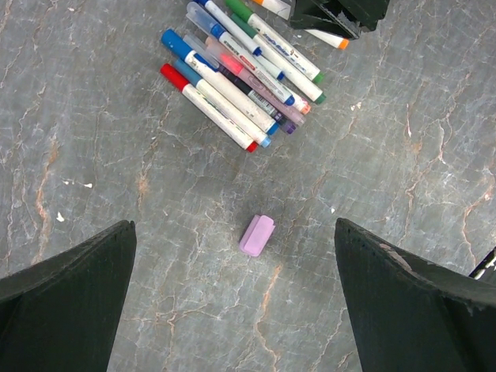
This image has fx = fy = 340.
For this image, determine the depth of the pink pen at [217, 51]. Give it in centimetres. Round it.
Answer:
About 33 centimetres
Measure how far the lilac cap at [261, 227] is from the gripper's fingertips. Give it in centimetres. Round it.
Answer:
About 20 centimetres
